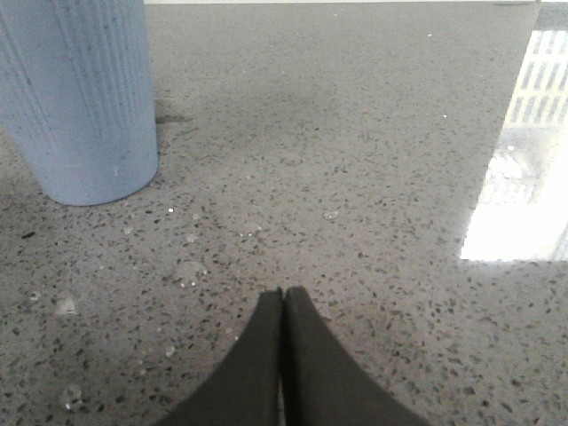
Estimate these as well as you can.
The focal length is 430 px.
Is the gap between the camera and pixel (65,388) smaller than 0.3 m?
yes
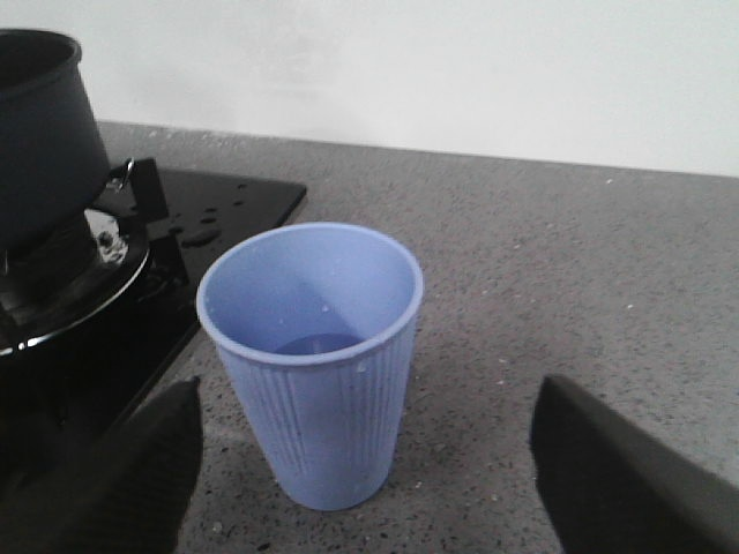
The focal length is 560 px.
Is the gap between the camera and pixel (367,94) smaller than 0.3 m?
no
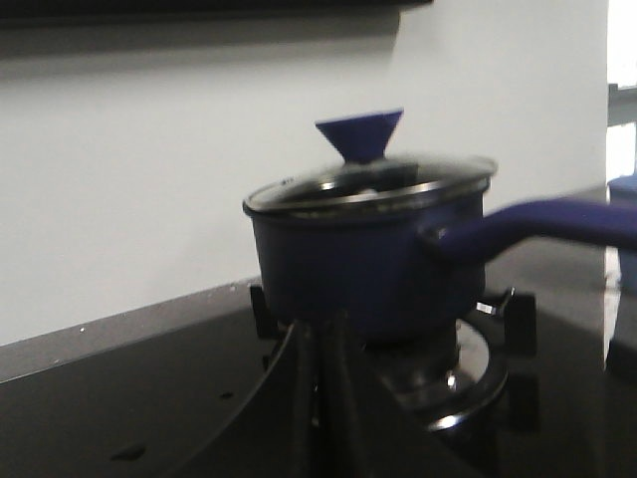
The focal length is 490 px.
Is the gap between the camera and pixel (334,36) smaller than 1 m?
yes
